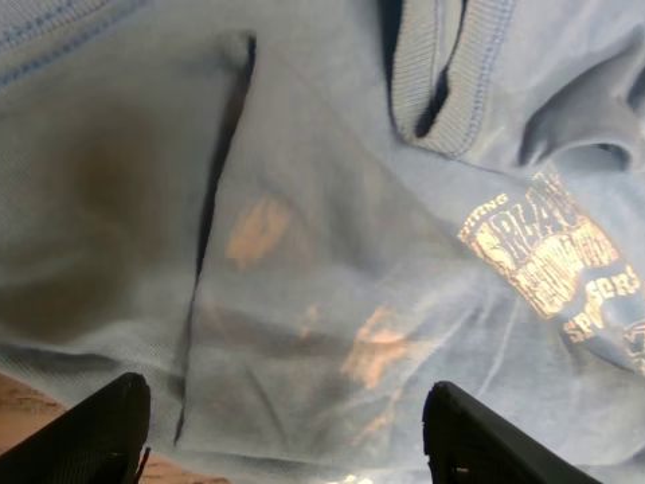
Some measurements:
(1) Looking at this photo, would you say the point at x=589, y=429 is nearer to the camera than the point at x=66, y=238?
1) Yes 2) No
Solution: 2) No
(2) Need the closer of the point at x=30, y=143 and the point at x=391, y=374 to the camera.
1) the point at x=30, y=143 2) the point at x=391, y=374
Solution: 1) the point at x=30, y=143
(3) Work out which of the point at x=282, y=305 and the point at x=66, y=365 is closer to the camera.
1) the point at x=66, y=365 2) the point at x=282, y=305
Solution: 1) the point at x=66, y=365
